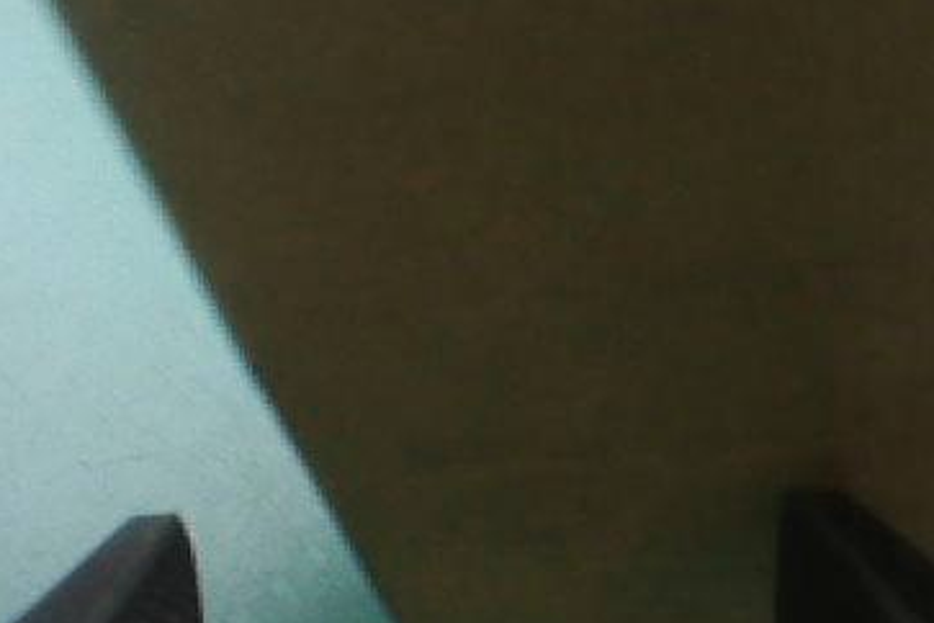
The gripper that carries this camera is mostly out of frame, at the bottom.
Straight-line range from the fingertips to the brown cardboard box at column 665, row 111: 5 centimeters.
